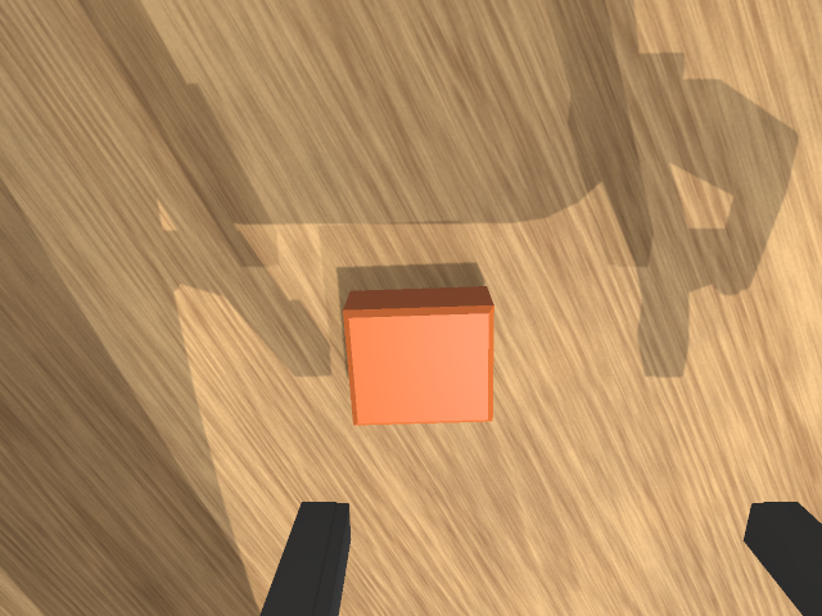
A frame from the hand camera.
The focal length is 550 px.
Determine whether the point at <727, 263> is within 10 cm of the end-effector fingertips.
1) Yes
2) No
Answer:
1
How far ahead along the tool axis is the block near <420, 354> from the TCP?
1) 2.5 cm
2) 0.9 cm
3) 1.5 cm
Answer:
1
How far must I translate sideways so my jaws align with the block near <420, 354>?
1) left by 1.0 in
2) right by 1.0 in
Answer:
1
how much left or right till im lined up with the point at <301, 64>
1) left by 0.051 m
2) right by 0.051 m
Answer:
1
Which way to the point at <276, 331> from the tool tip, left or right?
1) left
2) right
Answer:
1
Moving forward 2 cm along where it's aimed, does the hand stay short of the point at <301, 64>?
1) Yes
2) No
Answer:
1
